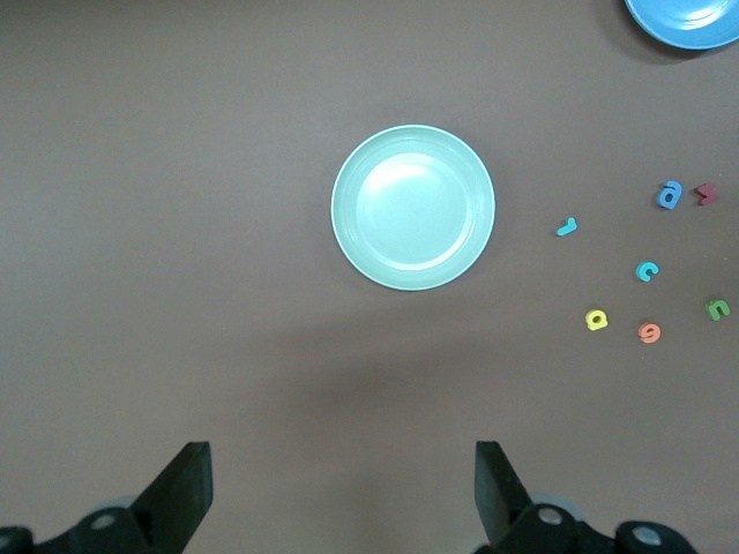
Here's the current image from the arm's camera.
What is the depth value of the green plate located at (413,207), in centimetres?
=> Depth: 55.5 centimetres.
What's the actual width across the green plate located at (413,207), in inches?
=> Around 7.8 inches, I'd say.
